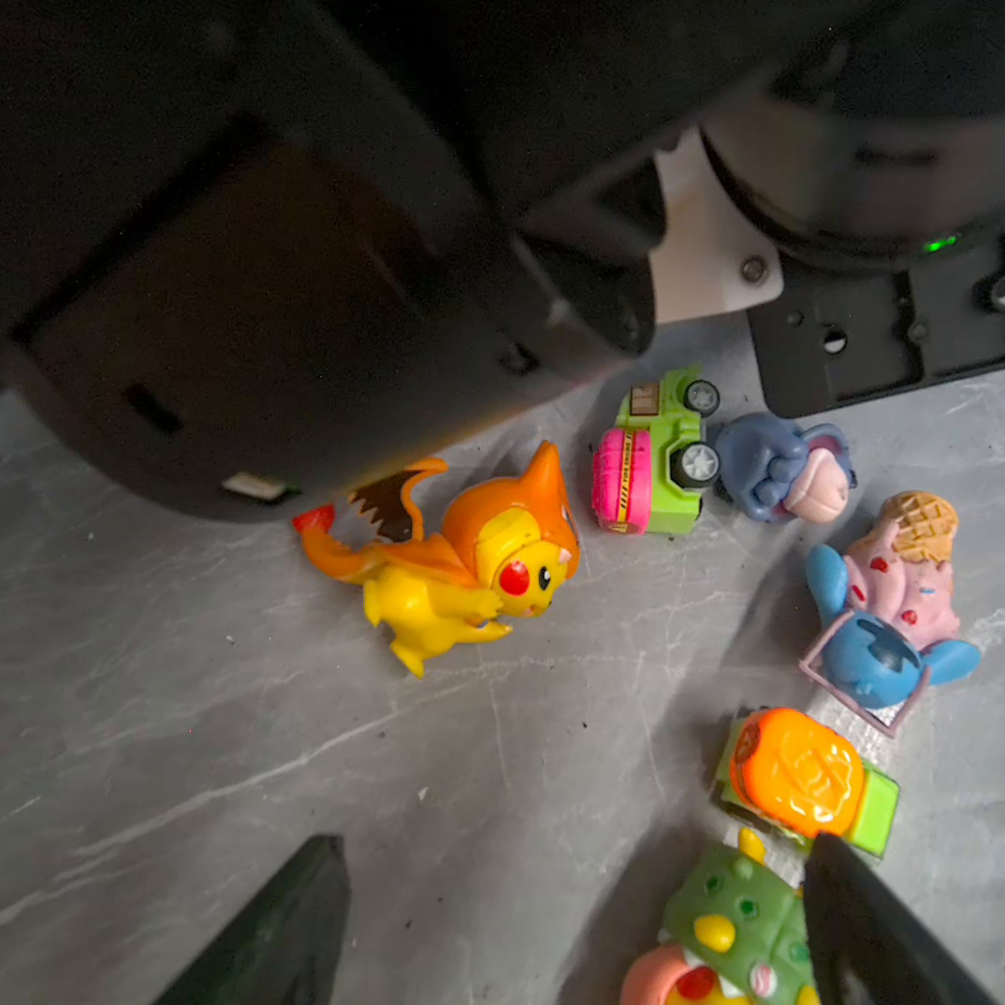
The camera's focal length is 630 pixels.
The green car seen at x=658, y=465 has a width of 4cm.
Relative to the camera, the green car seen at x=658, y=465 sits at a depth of 19cm.
